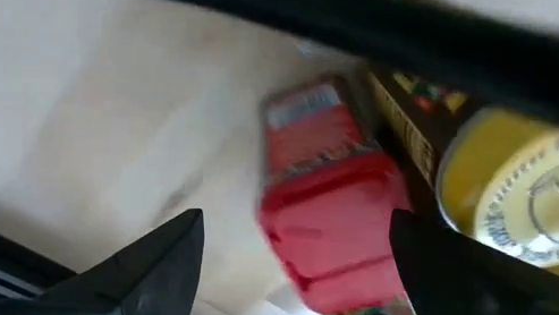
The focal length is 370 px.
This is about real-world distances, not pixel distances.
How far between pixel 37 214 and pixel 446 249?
0.228m

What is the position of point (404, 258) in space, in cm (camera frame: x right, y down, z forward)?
(3.3, 2.7, 9.8)

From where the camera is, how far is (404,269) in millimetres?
98

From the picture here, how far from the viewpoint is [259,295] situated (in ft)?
0.866

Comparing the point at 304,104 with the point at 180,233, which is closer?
the point at 180,233

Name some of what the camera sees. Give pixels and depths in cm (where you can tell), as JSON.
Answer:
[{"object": "yellow-lidded jar", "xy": [530, 201]}, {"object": "red tin", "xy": [331, 211], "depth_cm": 11.6}]

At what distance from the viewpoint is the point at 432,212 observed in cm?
11.3

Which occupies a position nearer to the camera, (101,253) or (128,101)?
(128,101)

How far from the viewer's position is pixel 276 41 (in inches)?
6.66

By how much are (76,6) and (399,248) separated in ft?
0.528

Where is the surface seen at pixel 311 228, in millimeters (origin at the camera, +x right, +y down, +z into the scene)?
(10, 23, 120)

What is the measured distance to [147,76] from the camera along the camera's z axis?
174 mm

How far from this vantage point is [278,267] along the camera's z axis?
249mm

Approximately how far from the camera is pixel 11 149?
0.191 meters

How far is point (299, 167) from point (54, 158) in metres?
0.149

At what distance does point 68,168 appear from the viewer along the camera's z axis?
0.199 metres

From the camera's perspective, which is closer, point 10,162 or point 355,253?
point 355,253

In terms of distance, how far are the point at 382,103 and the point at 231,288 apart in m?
0.172
